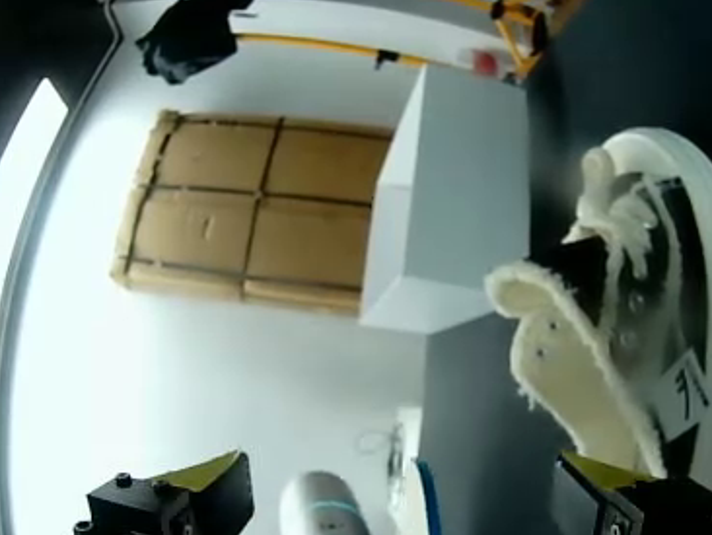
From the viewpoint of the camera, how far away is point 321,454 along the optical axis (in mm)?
1484

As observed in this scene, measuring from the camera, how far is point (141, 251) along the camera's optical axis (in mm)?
1552

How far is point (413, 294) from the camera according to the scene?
1.530ft

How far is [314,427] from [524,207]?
131.9 cm

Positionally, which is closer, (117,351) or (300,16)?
(117,351)

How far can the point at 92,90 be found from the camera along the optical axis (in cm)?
189.3

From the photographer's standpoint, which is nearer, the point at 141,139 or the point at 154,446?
the point at 154,446

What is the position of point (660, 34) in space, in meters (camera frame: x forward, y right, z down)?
(0.223, 0.230, -0.199)

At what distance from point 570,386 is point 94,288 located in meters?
1.899

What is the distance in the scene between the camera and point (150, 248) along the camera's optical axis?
155.8 centimetres

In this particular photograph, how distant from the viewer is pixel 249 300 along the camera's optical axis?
5.168 ft

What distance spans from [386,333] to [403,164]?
1036 millimetres

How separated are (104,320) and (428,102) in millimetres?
1657

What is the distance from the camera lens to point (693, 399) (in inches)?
5.24

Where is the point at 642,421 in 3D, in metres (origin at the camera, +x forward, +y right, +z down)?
(0.132, 0.118, 0.061)

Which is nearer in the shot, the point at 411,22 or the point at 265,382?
the point at 265,382

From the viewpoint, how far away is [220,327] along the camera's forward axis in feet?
5.220

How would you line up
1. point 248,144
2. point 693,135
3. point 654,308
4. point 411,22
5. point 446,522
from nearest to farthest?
point 654,308
point 693,135
point 446,522
point 248,144
point 411,22

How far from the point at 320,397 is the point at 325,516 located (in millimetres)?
1216

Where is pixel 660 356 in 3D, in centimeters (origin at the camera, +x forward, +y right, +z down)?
(14.1, 13.2, 3.6)

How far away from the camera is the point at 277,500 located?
141.7 cm

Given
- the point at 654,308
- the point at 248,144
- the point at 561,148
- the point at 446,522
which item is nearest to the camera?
the point at 654,308

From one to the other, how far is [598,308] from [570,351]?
74mm
